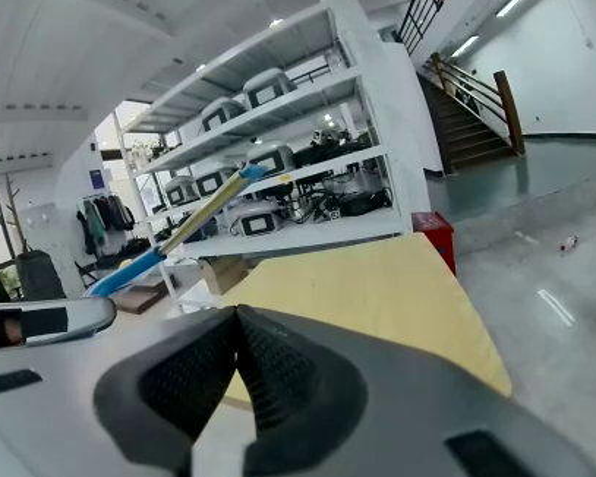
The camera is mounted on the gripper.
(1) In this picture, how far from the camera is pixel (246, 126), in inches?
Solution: Approximately 55.3 inches.
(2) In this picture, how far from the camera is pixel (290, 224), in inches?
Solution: Approximately 68.1 inches.
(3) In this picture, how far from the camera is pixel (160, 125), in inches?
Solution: Approximately 64.3 inches.
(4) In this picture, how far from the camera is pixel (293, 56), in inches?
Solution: Approximately 52.8 inches.
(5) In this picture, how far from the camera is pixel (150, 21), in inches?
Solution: Approximately 42.4 inches.
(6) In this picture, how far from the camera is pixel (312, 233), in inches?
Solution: Approximately 57.1 inches.
